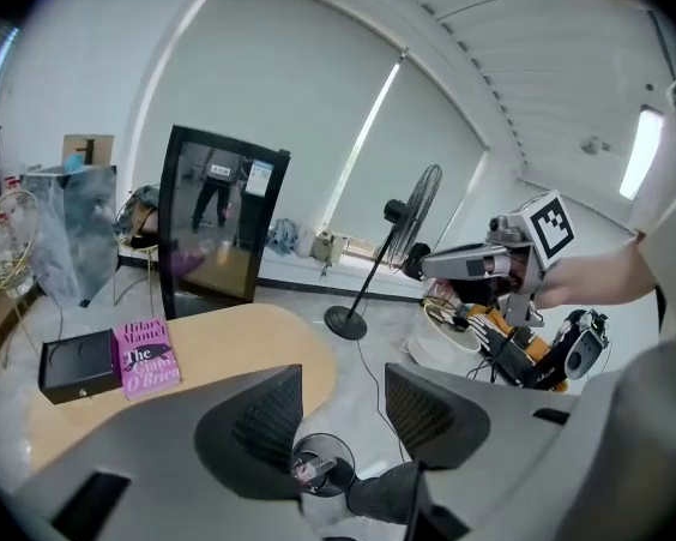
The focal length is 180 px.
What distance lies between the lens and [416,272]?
90.39 inches

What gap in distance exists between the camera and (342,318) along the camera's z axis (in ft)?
5.23

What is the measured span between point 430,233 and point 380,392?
6.782 feet

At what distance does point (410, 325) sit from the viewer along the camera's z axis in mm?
1967

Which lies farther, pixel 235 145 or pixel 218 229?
pixel 218 229

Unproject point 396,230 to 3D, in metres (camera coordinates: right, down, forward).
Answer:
(0.408, -0.282, 1.224)

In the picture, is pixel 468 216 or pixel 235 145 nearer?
pixel 235 145

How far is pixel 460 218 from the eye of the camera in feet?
7.22

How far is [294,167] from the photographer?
1381mm

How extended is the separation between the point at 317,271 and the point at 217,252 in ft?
3.69

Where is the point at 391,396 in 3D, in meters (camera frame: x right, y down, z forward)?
(0.029, 0.071, 0.086)

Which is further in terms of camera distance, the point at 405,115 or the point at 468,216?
the point at 468,216

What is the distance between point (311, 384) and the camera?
530 millimetres

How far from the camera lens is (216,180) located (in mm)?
484

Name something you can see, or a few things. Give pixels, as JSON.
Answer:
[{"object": "bin", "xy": [321, 466]}]

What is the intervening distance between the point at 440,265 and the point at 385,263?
217.7 centimetres

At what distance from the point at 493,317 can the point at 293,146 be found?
3.24m

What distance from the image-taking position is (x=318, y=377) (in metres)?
0.56
